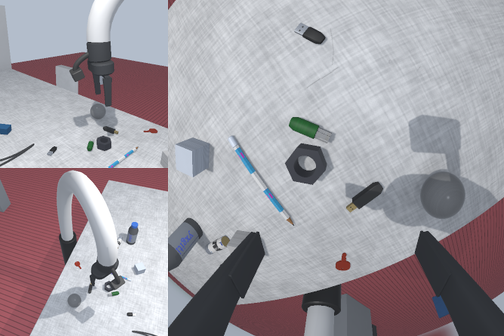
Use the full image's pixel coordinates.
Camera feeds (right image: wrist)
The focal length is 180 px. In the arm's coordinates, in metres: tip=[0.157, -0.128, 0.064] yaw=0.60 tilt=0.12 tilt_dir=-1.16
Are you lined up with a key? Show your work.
Key: pixel (343, 263)
Going straight down, the gripper lands at: (341, 164)
Gap right in the image ≈ 0.004 m
Gap up in the image ≈ -0.170 m
Image right, in the arm's axes = (cos(yaw), sin(yaw)) = (cos(0.60), sin(0.60)) = (0.825, 0.565)
Image up, in the arm's axes = (-sin(yaw), cos(yaw)) = (-0.565, 0.825)
Move = gap right × image right + gap up × image up = 0.004 × (0.825, 0.565) + (-0.170) × (-0.565, 0.825) = (0.099, -0.138) m
New position = tip + move = (0.157, -0.128) + (0.099, -0.138) = (0.256, -0.266) m
Length of the move = √(0.099² + (-0.138)²) = 0.170 m
Lined up (within 0.02 m)? 0.170 ≥ 0.02, so no
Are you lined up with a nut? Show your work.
Nut: pixel (303, 173)
Going straight down, the gripper lands at: (341, 164)
Gap right in the image ≈ -0.042 m
Gap up in the image ≈ -0.006 m
Image right, in the arm's axes = (cos(yaw), sin(yaw)) = (cos(0.60), sin(0.60)) = (0.825, 0.565)
Image up, in the arm's axes = (-sin(yaw), cos(yaw)) = (-0.565, 0.825)
Move = gap right × image right + gap up × image up = -0.042 × (0.825, 0.565) + (-0.006) × (-0.565, 0.825) = (-0.031, -0.029) m
New position = tip + move = (0.157, -0.128) + (-0.031, -0.029) = (0.126, -0.157) m
Length of the move = √((-0.031)² + (-0.029)²) = 0.042 m
Lined up (within 0.02 m)? 0.042 ≥ 0.02, so no
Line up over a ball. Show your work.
Ball: pixel (442, 195)
Going straight down, the gripper lands at: (341, 164)
Gap right in the image ≈ 0.106 m
Gap up in the image ≈ -0.014 m
Image right, in the arm's axes = (cos(yaw), sin(yaw)) = (cos(0.60), sin(0.60)) = (0.825, 0.565)
Image up, in the arm's axes = (-sin(yaw), cos(yaw)) = (-0.565, 0.825)
Move = gap right × image right + gap up × image up = 0.106 × (0.825, 0.565) + (-0.014) × (-0.565, 0.825) = (0.095, 0.048) m
New position = tip + move = (0.157, -0.128) + (0.095, 0.048) = (0.252, -0.080) m
Length of the move = √(0.095² + 0.048²) = 0.106 m
Already lined up (within 0.02 m)? 0.106 ≥ 0.02, so no
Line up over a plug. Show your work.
Plug: pixel (365, 196)
Going straight down, the gripper lands at: (341, 164)
Gap right in the image ≈ 0.029 m
Gap up in the image ≈ -0.036 m
Image right, in the arm's axes = (cos(yaw), sin(yaw)) = (cos(0.60), sin(0.60)) = (0.825, 0.565)
Image up, in the arm's axes = (-sin(yaw), cos(yaw)) = (-0.565, 0.825)
Move = gap right × image right + gap up × image up = 0.029 × (0.825, 0.565) + (-0.036) × (-0.565, 0.825) = (0.044, -0.013) m
New position = tip + move = (0.157, -0.128) + (0.044, -0.013) = (0.201, -0.141) m
Length of the move = √(0.044² + (-0.013)²) = 0.046 m
Already lined up (within 0.02 m)? 0.046 ≥ 0.02, so no
